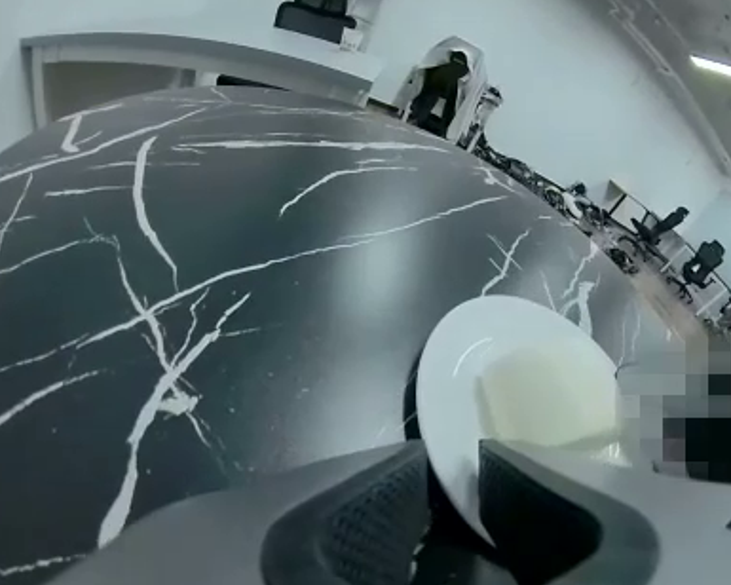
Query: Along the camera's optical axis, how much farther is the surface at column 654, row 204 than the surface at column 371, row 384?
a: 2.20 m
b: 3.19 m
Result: b
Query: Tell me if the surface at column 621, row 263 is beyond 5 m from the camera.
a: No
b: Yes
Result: a
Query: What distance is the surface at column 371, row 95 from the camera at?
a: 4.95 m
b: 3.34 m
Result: b
